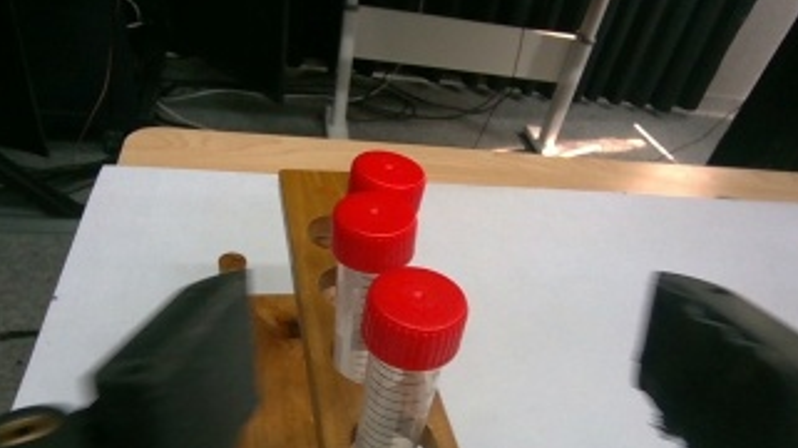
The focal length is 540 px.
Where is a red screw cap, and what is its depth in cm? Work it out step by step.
Position in the image: (384, 170)
Edges: (351, 167), (423, 186)
Size in pixels = √((423 − 351)² + (186 − 167)²) = 74 px
Physical size ≈ 2.0 cm
Distance = focal length × physical size / size in pixels = 540 × 2.0 / 74 = 14.6 cm
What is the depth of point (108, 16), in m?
1.168
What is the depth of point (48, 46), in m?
1.172
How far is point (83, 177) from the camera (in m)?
1.326
